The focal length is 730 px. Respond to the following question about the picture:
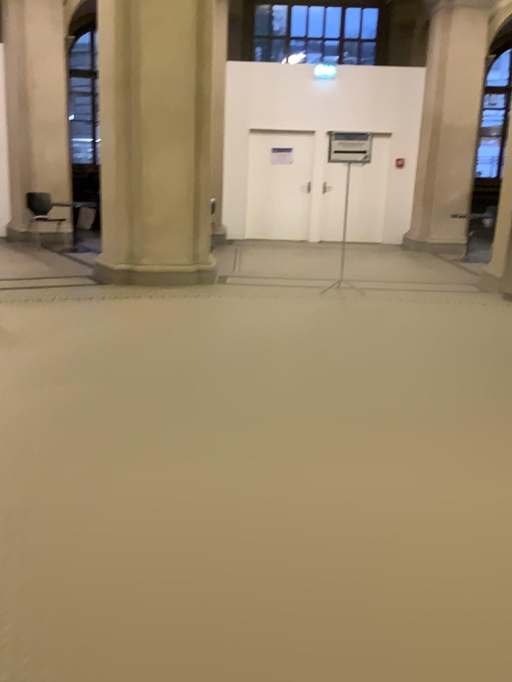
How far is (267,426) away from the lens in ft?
12.8

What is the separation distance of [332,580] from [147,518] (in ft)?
2.60

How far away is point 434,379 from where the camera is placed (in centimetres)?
488

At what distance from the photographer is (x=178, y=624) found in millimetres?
2204

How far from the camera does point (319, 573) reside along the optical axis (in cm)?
253

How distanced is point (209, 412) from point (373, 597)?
1843mm

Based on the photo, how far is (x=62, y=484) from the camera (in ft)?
10.2

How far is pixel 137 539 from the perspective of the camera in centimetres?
270

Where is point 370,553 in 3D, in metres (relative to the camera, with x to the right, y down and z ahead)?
(0.42, 0.78, 2.67)

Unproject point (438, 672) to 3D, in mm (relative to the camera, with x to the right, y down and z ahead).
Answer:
(514, 936, 2042)

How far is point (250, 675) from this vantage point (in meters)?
1.99

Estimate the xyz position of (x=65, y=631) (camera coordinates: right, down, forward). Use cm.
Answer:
(-57, 87, 215)

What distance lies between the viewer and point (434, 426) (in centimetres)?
401

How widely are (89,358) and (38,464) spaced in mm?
1725

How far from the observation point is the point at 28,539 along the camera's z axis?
8.73ft
